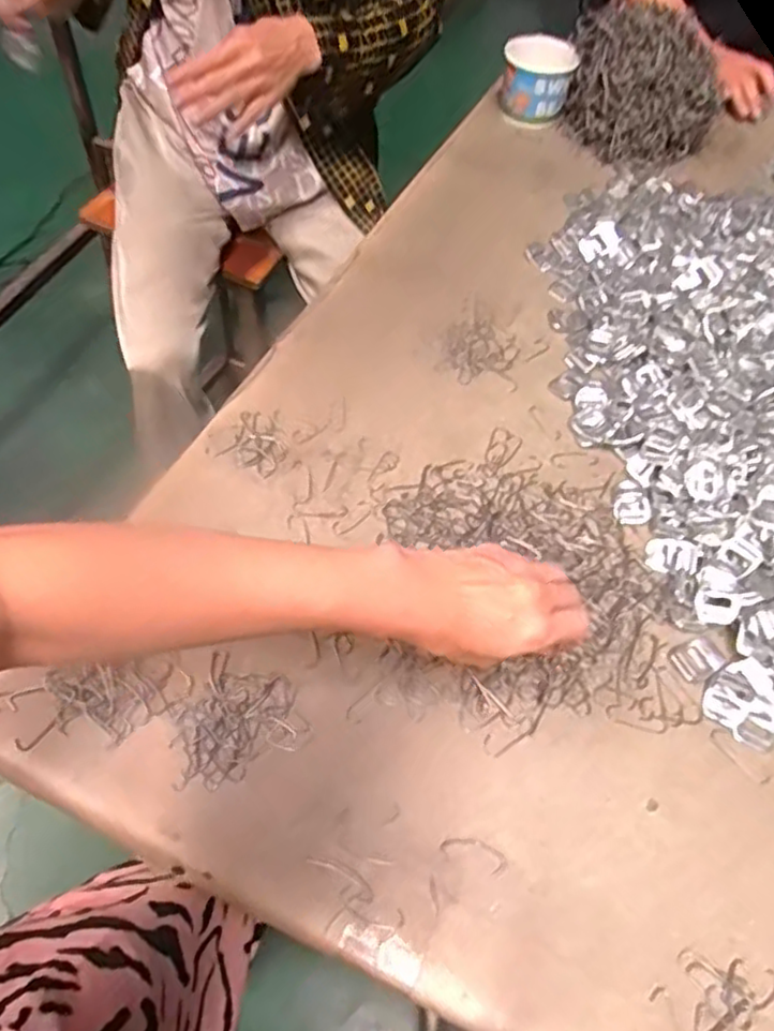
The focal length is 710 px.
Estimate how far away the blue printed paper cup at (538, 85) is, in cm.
93.3
